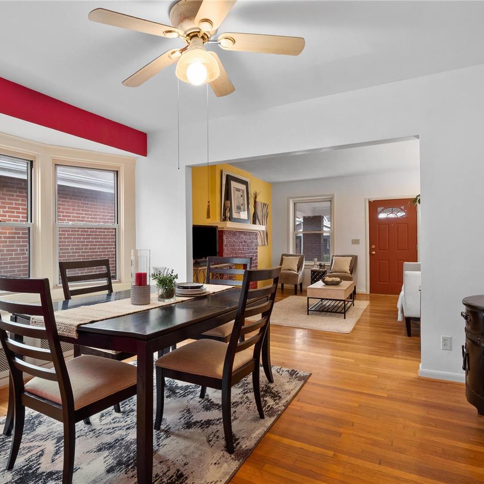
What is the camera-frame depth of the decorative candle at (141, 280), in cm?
233.7
